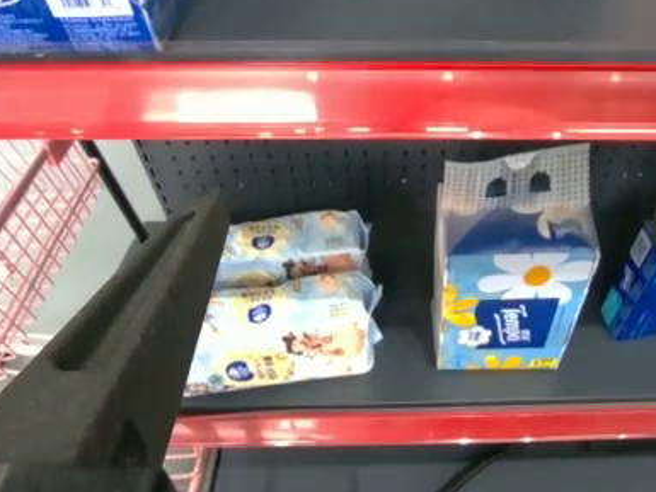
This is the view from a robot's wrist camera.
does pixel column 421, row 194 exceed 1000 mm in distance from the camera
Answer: no
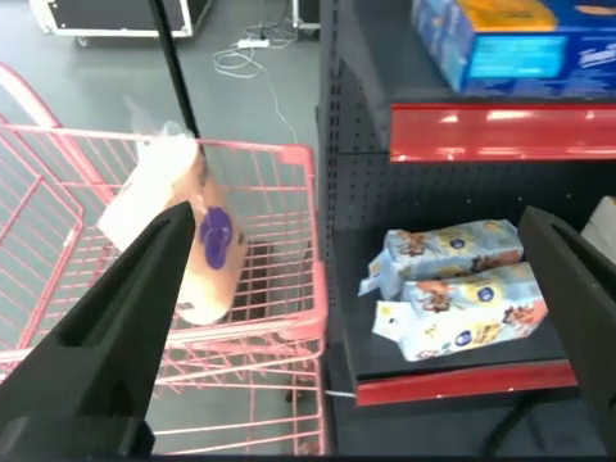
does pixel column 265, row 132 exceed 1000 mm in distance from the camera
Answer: yes
